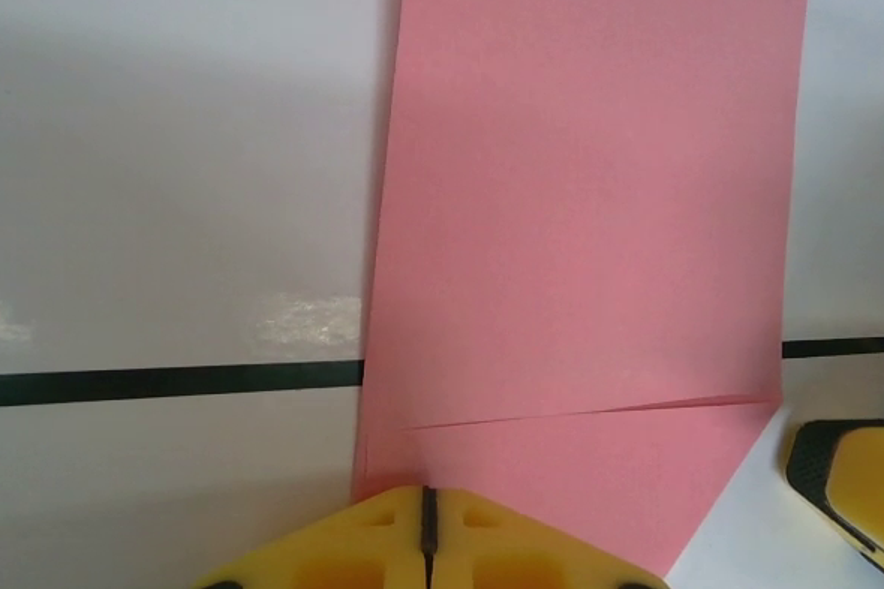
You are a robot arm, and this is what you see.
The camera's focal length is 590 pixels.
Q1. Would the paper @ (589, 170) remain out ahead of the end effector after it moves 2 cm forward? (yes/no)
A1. yes

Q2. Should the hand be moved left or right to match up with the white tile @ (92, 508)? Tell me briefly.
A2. The white tile @ (92, 508) lies to the gripper's left.

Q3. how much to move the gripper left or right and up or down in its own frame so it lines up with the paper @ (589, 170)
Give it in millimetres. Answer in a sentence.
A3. Move the gripper 29 mm to the right and 46 mm up.

